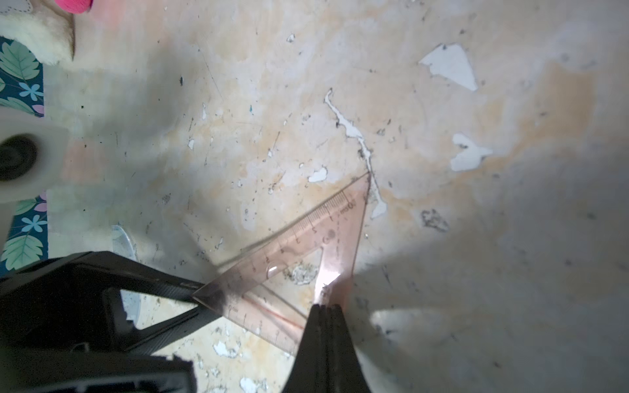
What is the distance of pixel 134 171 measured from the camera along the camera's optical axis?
19.0cm

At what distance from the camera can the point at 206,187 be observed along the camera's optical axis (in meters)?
0.140

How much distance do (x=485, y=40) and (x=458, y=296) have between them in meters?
0.078

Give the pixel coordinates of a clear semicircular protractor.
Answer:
(123, 245)

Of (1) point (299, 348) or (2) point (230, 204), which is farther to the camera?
(2) point (230, 204)

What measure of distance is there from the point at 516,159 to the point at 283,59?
102 millimetres

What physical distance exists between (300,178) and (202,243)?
8.7cm

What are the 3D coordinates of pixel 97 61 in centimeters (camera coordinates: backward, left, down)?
(-22.8, 23.5, -12.6)

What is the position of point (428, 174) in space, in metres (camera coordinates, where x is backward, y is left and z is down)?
(-0.077, -0.037, -0.006)

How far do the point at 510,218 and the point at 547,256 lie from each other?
0.043 ft

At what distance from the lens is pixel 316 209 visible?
0.100m

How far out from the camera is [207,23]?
0.446 ft

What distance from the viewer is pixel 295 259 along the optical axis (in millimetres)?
106

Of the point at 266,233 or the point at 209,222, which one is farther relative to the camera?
the point at 209,222

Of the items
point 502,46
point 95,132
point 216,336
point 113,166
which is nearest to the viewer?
point 502,46

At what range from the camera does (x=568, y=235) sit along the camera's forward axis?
61 millimetres

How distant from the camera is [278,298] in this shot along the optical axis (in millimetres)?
112

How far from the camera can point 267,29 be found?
11.2cm

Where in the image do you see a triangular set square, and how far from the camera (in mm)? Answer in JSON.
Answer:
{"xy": [299, 234], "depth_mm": 104}
